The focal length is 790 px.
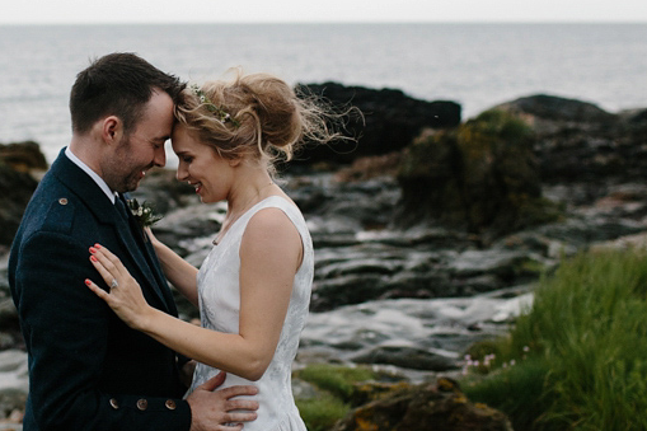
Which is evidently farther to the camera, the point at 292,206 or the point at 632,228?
the point at 632,228

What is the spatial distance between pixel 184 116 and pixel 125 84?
0.29 m

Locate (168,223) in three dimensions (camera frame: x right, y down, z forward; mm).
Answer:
(-2859, 146, 14458)

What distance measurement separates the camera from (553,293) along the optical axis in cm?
712

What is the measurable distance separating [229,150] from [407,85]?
56633 mm

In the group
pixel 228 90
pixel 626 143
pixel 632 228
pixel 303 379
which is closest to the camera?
pixel 228 90

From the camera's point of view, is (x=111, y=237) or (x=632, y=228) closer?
(x=111, y=237)

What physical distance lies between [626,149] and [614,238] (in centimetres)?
863

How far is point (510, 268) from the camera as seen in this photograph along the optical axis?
1151 cm

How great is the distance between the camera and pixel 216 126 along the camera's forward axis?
3209 millimetres

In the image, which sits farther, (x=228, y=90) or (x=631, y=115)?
(x=631, y=115)

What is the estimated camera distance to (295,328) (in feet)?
11.1

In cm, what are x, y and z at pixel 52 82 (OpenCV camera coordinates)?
(-2060, -1011, 5794)

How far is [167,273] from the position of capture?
399 cm

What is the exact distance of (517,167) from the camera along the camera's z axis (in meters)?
14.8

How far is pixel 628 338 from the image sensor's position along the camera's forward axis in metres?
5.58

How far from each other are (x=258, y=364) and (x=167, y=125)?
1024mm

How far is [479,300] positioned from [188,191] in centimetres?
1035

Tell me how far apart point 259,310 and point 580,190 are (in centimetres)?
1715

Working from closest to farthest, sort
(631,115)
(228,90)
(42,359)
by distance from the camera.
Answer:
(42,359) < (228,90) < (631,115)

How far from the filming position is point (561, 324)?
261 inches

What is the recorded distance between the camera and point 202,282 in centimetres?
347

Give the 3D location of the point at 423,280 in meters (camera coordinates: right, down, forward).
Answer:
(1.32, 0.85, 11.08)
